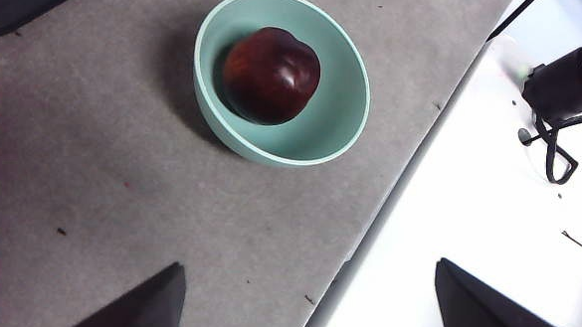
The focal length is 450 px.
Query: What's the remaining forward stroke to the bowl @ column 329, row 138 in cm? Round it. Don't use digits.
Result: Nineteen centimetres
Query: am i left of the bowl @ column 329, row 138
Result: Yes
